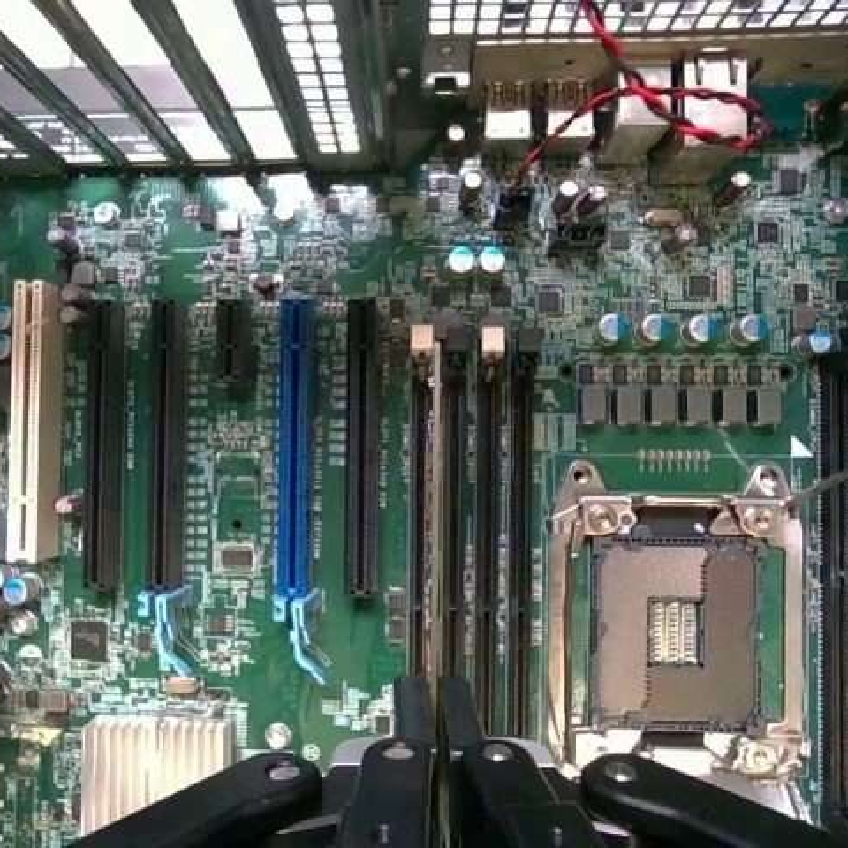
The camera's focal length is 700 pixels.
> Claim one: the processor socket sits left of the ram. Claim two: the processor socket sits right of the ram. Which claim is false, the second claim or the first claim?
The first claim.
> If you stuck a marker halfway between the processor socket and the ram, which side of the marker would the ram be on, right or left?
Left.
